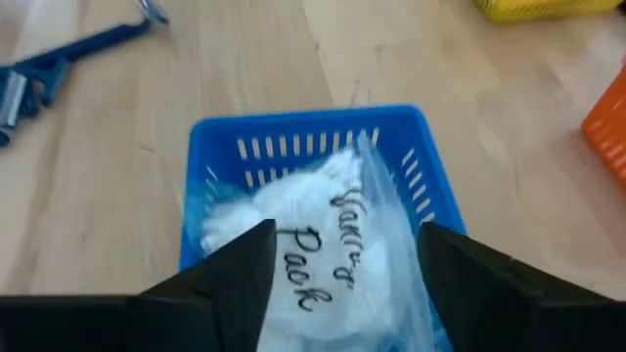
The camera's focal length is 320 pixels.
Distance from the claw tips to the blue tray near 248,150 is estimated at 7 centimeters.
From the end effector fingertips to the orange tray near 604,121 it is 21 centimeters.
